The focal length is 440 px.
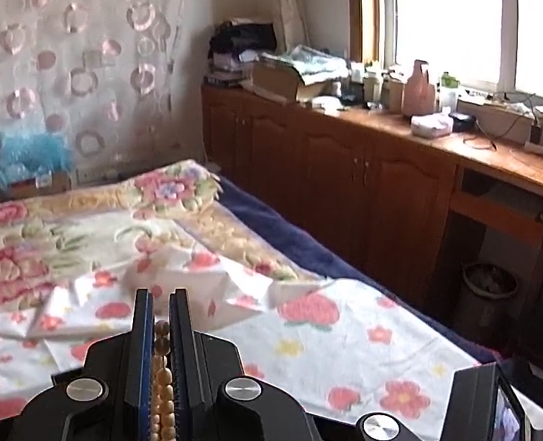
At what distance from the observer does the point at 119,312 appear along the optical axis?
0.927 metres

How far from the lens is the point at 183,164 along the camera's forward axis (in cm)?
160.5

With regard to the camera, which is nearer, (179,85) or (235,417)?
(235,417)

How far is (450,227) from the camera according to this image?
4.848 feet

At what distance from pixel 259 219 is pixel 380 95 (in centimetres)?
94.1

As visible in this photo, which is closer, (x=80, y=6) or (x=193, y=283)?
(x=193, y=283)

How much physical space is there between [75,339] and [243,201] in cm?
79.4

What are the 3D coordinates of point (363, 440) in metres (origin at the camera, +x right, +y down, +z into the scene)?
(0.018, 0.039, 0.071)

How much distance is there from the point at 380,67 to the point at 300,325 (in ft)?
5.755

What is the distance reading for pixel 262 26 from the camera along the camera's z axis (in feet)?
7.241

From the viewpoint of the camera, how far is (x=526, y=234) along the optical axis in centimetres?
121.4

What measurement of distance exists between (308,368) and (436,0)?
74.07 inches

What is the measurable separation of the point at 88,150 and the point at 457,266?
1.798m

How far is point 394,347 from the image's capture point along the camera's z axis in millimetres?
503

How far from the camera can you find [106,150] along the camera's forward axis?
2.124 metres

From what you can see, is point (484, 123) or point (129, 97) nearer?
point (484, 123)

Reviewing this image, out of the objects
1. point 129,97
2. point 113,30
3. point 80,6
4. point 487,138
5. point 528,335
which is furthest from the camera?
point 129,97

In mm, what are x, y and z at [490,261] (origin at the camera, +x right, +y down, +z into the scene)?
(966, 186, 1751)

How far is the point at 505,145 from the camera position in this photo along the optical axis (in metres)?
1.465

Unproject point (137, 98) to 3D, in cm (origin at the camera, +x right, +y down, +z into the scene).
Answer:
(-67.2, -62.8, 212.0)

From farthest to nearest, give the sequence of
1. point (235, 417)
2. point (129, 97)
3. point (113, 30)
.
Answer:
1. point (129, 97)
2. point (113, 30)
3. point (235, 417)

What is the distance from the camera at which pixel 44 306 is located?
0.879 meters

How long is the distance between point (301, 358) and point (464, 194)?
1094mm
